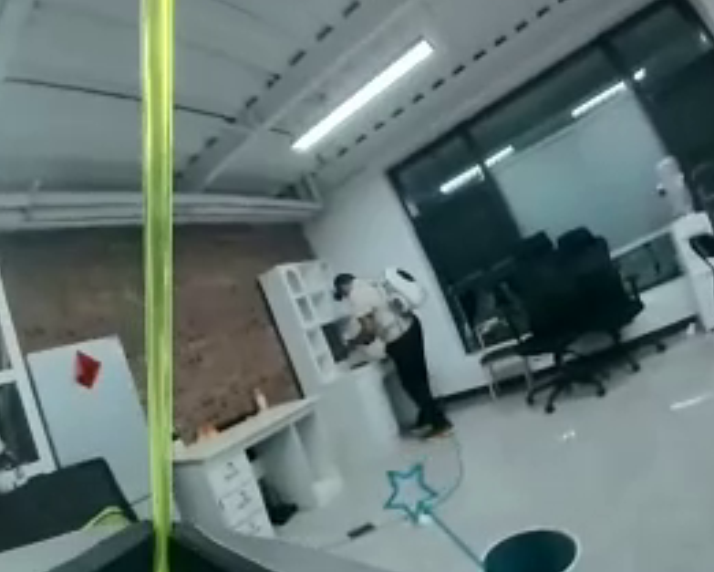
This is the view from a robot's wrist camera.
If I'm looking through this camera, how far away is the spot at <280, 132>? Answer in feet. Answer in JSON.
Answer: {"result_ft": 11.7}
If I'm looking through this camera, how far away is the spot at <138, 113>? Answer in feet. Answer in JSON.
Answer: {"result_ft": 7.7}
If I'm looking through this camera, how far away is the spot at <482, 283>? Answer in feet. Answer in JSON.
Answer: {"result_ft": 15.0}
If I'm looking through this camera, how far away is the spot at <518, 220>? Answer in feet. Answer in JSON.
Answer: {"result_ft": 14.8}
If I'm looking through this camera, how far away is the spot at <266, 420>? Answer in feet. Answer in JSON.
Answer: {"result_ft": 9.3}
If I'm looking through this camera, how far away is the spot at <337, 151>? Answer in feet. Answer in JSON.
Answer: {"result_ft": 15.2}
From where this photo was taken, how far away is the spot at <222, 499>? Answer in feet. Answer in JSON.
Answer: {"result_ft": 7.0}
